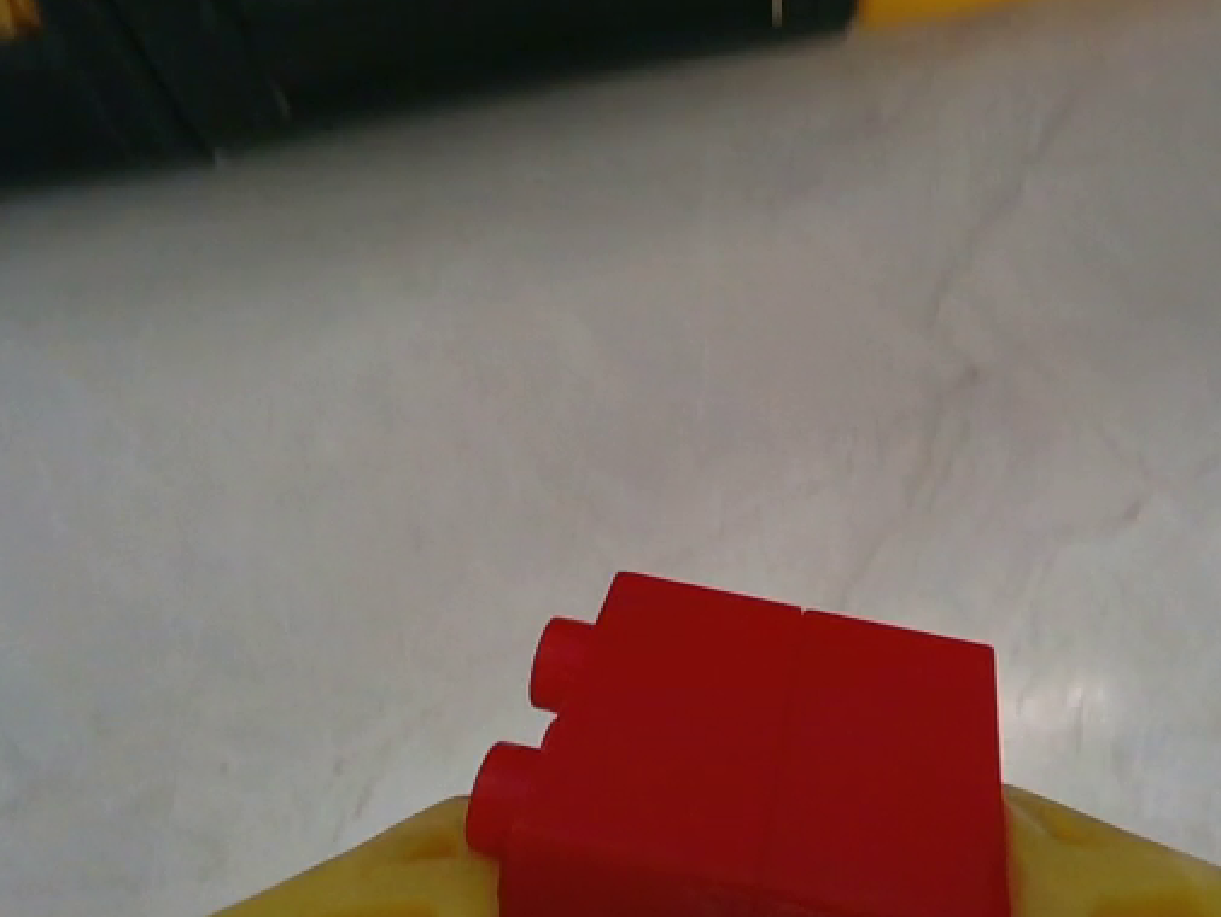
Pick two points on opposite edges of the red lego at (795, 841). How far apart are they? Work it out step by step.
True size ≈ 4.2 cm
Endpoints: (481, 776), (1005, 885)
Apparent size = √((1005 − 481)² + (885 − 776)²) = 535 px
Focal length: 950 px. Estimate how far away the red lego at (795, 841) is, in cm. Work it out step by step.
Distance = focal length × true size ÷ apparent size = 950 × 4.2 ÷ 535 = 7.5 cm
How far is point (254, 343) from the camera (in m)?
0.20
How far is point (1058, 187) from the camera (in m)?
0.22
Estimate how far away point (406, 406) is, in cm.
20.7
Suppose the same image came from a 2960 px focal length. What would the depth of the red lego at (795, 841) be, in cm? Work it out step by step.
Distance = focal length × true size ÷ apparent size = 2960 × 4.2 ÷ 535 = 23.2 cm
